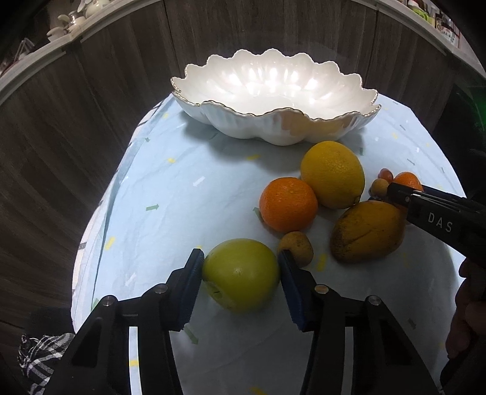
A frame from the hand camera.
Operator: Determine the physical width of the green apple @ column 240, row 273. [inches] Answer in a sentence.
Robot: The green apple @ column 240, row 273 has a width of 1.7 inches.
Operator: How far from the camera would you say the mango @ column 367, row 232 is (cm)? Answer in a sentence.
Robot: The mango @ column 367, row 232 appears at a camera distance of 11.4 centimeters.
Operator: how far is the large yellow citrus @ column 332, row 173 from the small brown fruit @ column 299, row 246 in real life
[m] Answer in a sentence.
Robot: As the crow flies, the small brown fruit @ column 299, row 246 to the large yellow citrus @ column 332, row 173 is 0.059 meters.
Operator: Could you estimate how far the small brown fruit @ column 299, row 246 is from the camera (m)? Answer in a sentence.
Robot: The small brown fruit @ column 299, row 246 appears at a camera distance of 0.121 meters.
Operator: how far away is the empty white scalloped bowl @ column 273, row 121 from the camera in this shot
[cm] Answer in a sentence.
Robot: Seen from the camera, the empty white scalloped bowl @ column 273, row 121 lies at a depth of 13.8 centimeters.
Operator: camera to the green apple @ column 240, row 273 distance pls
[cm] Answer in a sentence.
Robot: From the lens, the green apple @ column 240, row 273 is about 9.3 centimeters away.
